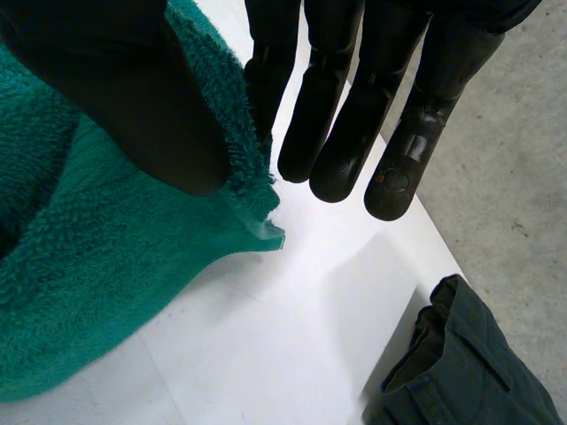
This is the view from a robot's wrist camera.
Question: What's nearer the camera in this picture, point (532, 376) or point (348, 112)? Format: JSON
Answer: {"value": "point (348, 112)"}

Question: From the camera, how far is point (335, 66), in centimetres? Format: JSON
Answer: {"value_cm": 13.5}

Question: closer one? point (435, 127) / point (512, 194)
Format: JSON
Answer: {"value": "point (435, 127)"}

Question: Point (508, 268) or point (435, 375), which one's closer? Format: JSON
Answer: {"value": "point (435, 375)"}

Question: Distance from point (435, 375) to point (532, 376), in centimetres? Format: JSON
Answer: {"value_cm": 14.2}

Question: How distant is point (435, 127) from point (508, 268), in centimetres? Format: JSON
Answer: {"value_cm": 55.1}

